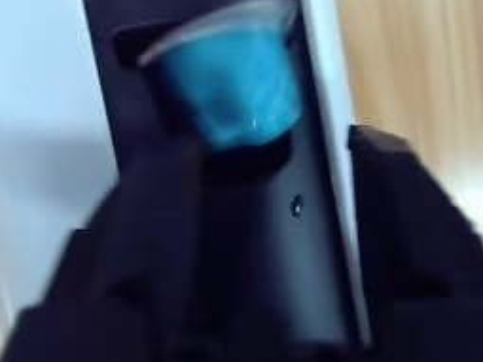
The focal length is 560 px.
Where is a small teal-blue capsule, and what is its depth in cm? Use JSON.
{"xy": [233, 80], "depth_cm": 11.1}
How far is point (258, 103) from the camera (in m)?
0.111
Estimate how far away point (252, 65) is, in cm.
11.3
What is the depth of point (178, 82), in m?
0.112
